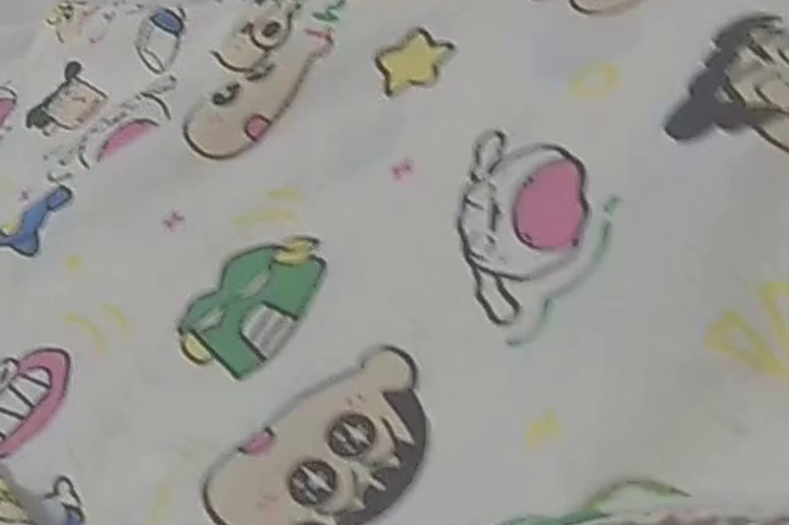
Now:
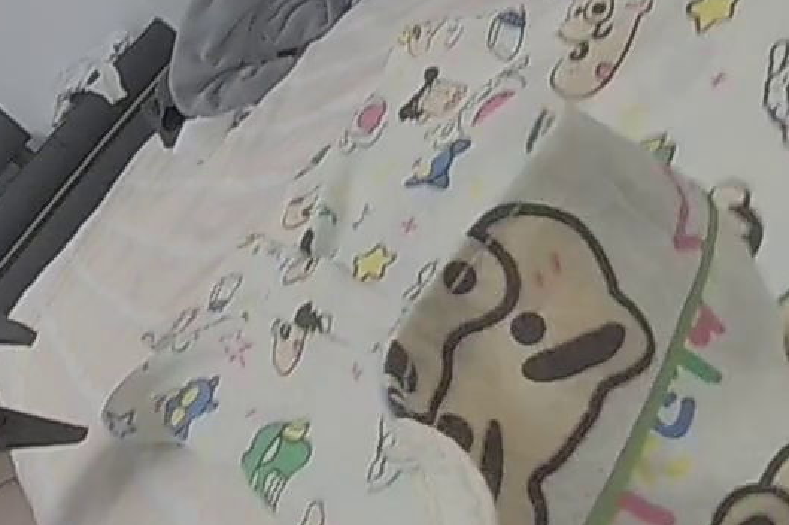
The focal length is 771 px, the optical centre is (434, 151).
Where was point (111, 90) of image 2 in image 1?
out of view
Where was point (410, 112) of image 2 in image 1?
[39, 118]
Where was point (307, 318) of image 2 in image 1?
out of view
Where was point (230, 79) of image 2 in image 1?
out of view
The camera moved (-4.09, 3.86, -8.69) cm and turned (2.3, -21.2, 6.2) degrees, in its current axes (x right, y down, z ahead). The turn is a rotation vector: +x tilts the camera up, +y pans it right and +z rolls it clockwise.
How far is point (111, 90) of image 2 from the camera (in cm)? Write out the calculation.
In image 1: out of view, so can't triangulate
Depth by eye ≈ 266.8 cm
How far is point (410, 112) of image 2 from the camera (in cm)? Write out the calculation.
In image 1: (39, 118)
Lens distortion: too large to triangulate
Depth by eye ≈ 51.9 cm
